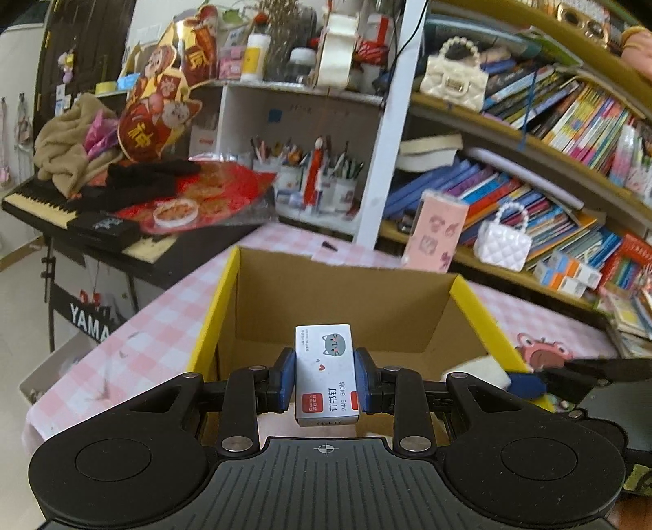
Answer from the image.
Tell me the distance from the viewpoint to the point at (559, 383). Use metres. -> Approximately 0.147 m.
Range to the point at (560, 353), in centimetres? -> Approximately 41.5 cm.
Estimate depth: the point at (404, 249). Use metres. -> Approximately 0.645 m.
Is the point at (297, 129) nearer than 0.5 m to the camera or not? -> No.
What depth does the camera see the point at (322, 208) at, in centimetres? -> Approximately 72.5 cm.
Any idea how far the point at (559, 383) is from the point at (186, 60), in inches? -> Approximately 32.9 in.
